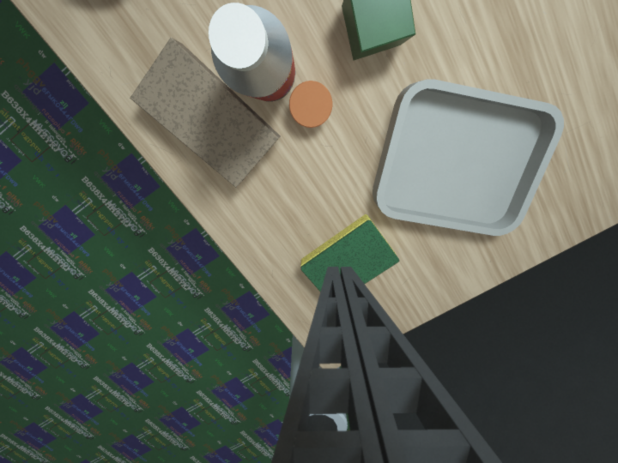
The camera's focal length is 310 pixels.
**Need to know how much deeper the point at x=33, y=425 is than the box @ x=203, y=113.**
120.3 centimeters.

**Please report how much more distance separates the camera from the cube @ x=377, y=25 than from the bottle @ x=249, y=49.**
9.0 centimeters.

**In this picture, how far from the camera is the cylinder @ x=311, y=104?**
30.2 centimeters.

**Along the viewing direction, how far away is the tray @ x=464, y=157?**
34.0 centimeters.

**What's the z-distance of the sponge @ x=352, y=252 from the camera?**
35.4 centimeters.

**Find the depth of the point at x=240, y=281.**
123.1 centimeters.

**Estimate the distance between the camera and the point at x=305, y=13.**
29.3 centimeters.

